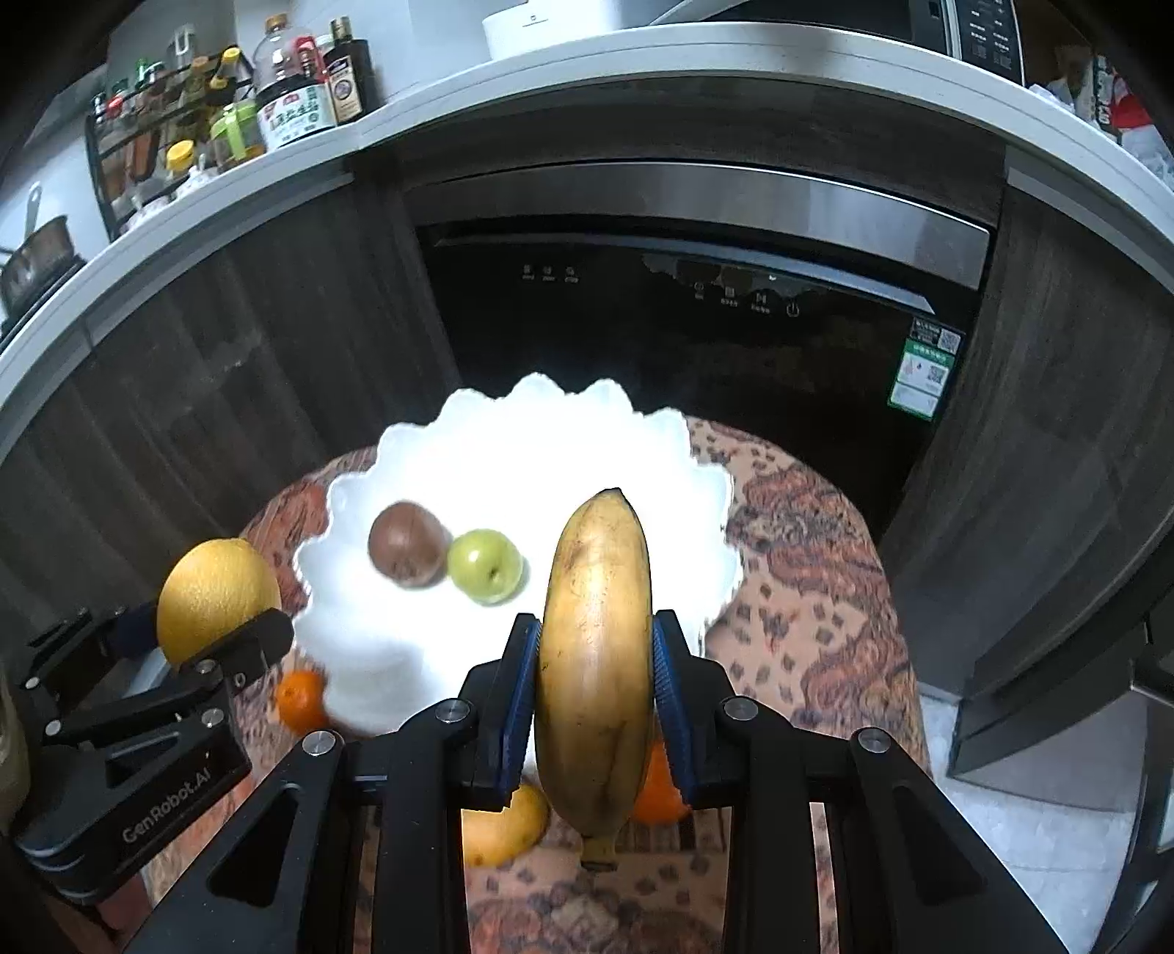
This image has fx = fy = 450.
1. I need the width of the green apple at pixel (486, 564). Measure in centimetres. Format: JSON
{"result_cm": 5.0}
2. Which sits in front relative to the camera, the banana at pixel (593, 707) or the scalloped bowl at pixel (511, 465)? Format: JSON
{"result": "banana"}
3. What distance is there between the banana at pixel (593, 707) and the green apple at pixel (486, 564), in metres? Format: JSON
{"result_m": 0.192}
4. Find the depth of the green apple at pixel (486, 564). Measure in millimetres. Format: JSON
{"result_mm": 273}
